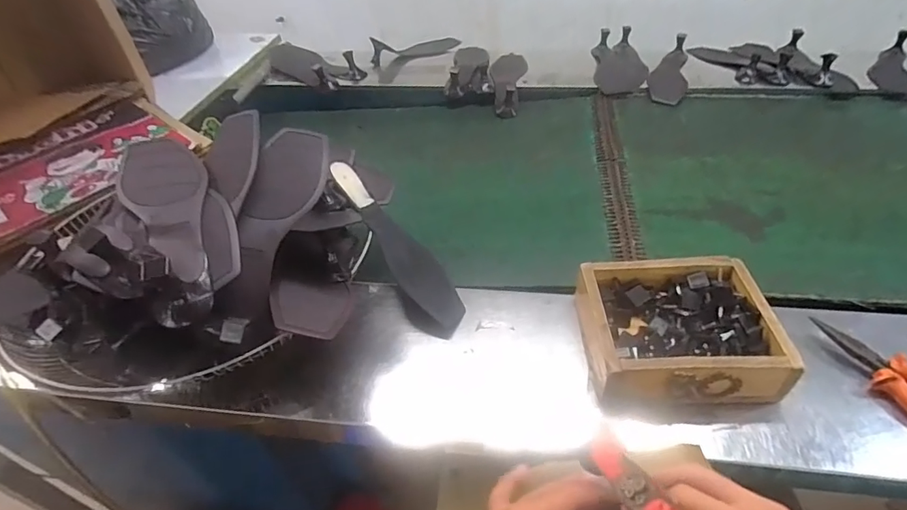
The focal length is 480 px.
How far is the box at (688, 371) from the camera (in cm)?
51.9
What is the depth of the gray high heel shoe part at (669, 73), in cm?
103.2
